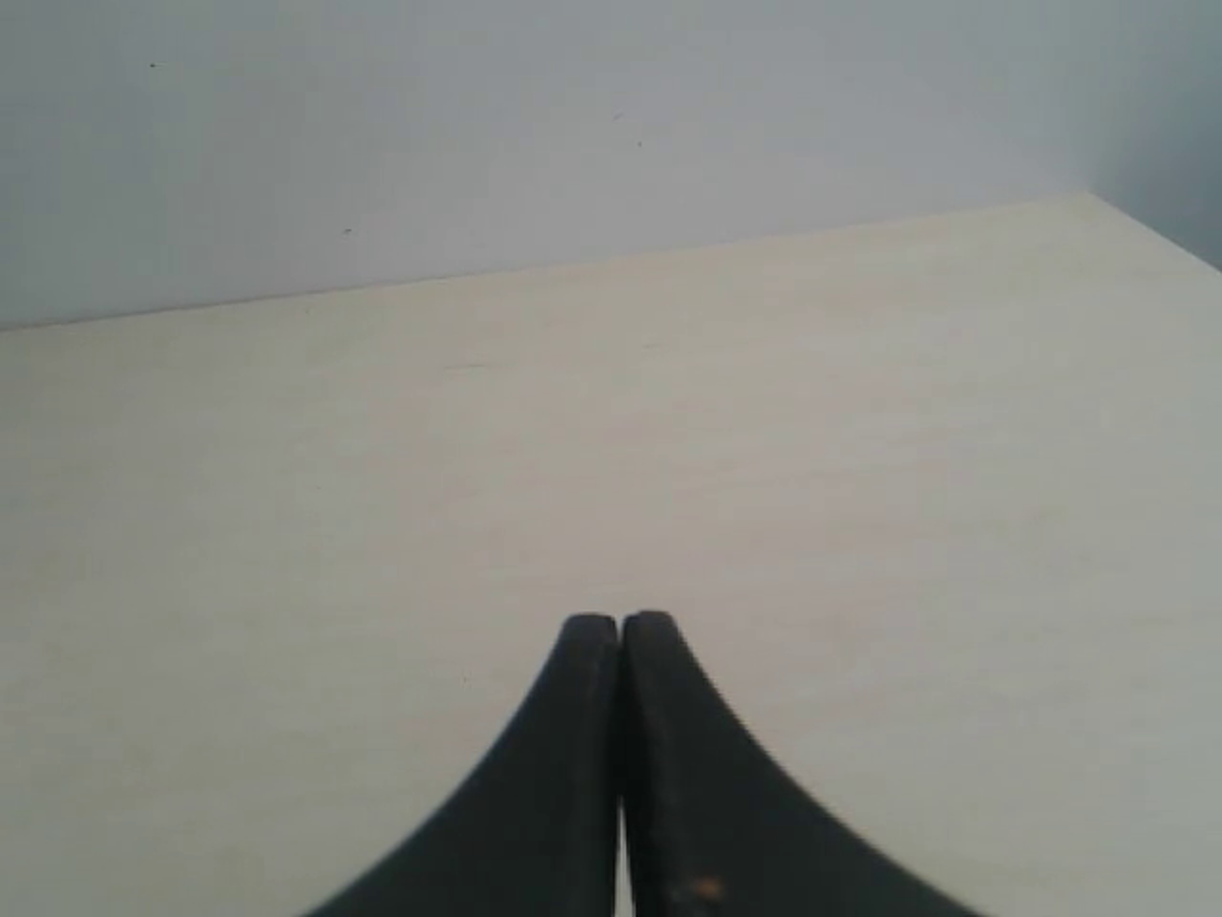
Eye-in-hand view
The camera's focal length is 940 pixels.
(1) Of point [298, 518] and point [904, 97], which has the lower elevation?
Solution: point [298, 518]
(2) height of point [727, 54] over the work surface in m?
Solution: 0.129
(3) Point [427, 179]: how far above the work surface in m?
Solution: 0.072
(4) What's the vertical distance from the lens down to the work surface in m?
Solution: 0.269
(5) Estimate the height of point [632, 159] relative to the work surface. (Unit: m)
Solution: 0.069
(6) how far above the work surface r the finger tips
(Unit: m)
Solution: 0.176
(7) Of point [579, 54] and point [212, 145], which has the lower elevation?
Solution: point [212, 145]
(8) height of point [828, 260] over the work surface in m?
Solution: 0.000
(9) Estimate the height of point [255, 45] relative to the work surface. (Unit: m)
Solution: 0.164
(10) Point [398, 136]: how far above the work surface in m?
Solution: 0.102
